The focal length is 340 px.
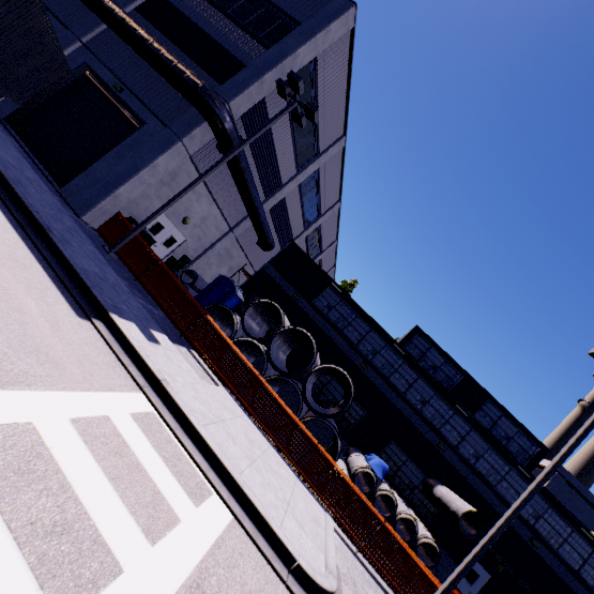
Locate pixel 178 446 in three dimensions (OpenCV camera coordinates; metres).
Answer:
(-2.17, 2.74, 6.25)

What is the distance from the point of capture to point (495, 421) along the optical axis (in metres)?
21.9

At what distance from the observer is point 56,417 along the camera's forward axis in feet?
13.8

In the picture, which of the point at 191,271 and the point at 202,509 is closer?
the point at 202,509

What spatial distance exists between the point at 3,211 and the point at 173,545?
810 centimetres

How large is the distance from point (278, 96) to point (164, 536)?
17.6 m

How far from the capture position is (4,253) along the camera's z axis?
20.9 feet

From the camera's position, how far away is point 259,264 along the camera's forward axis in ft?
95.1

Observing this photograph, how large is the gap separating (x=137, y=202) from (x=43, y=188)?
3915 millimetres

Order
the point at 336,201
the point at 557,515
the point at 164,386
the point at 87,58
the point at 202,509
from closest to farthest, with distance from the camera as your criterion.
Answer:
the point at 202,509, the point at 164,386, the point at 87,58, the point at 557,515, the point at 336,201

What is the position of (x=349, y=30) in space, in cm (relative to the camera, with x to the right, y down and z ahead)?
(253, -1281, 1659)

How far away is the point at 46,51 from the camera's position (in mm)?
10294

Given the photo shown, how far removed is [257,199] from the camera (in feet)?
61.8

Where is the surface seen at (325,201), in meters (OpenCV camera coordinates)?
(2.47, -8.08, 29.15)

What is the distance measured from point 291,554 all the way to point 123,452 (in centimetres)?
363

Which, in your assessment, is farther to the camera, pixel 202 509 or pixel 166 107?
pixel 166 107

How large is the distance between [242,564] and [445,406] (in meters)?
17.4

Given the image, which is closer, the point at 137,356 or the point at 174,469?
the point at 174,469

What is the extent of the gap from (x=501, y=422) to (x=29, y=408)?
2505 cm

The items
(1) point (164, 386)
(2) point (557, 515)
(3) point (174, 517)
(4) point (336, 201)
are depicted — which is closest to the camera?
(3) point (174, 517)

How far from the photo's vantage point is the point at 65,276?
7.81 metres

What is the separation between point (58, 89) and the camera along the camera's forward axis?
1605cm

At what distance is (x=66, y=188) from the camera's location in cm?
1415
